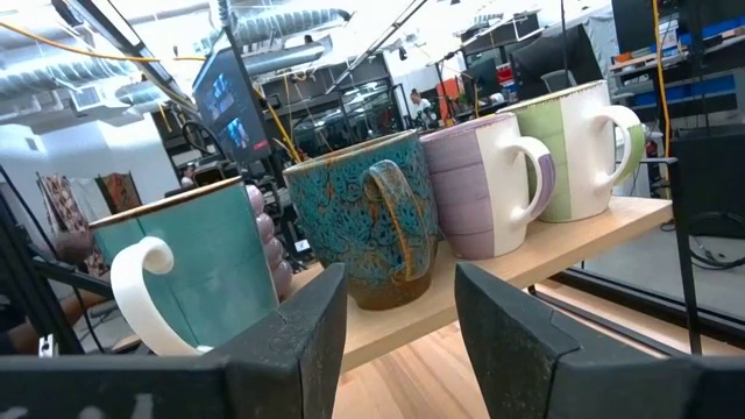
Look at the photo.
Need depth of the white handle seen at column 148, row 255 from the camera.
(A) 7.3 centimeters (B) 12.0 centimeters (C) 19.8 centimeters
(C)
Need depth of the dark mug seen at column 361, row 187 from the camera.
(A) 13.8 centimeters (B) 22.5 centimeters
(B)
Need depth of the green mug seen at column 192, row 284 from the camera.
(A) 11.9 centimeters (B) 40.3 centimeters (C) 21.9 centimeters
(C)
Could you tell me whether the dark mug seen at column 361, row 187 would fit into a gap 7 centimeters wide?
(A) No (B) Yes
(A)
